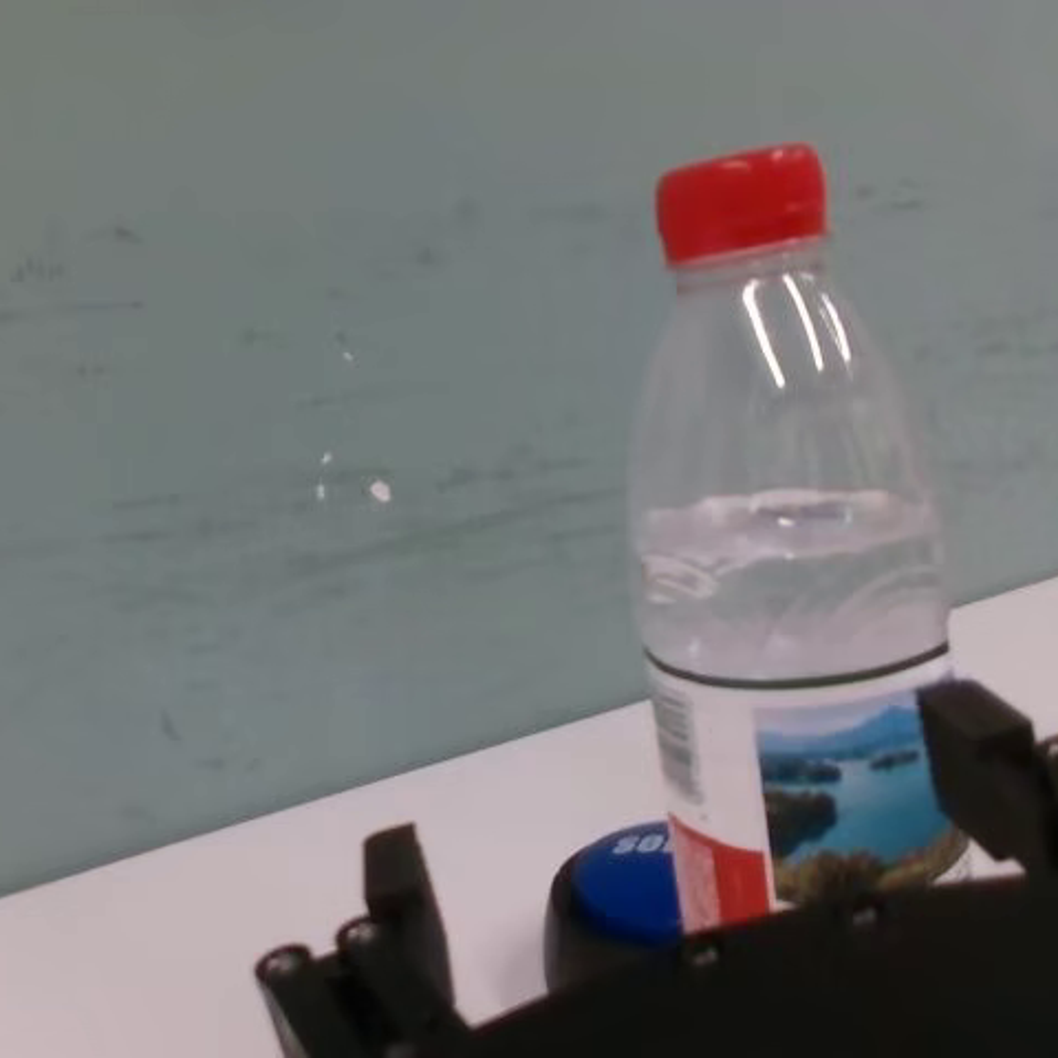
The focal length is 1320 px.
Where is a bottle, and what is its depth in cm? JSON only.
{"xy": [783, 516], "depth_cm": 25.9}
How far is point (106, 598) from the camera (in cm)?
50.7
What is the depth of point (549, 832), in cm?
49.3
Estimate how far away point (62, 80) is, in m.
0.471
